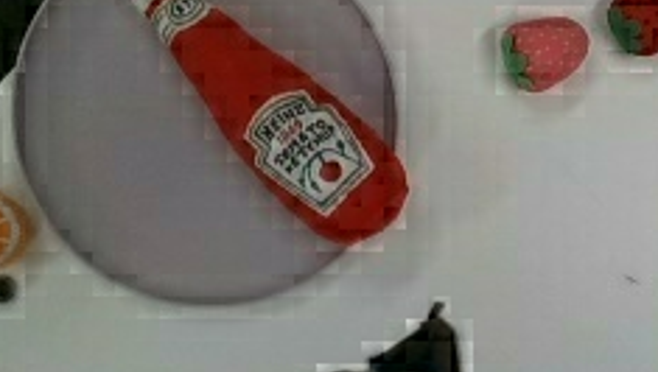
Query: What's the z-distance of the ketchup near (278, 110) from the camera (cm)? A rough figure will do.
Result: approx. 49 cm
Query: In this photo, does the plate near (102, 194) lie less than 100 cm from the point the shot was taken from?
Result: yes
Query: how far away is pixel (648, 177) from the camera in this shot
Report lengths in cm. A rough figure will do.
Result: approx. 56 cm
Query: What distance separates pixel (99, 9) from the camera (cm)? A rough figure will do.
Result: approx. 54 cm
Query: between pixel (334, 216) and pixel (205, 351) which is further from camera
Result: pixel (205, 351)
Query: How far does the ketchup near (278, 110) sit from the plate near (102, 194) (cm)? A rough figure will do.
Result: approx. 13 cm
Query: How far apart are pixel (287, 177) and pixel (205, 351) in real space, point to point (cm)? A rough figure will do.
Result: approx. 14 cm
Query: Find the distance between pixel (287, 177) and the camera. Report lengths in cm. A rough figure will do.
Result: approx. 49 cm
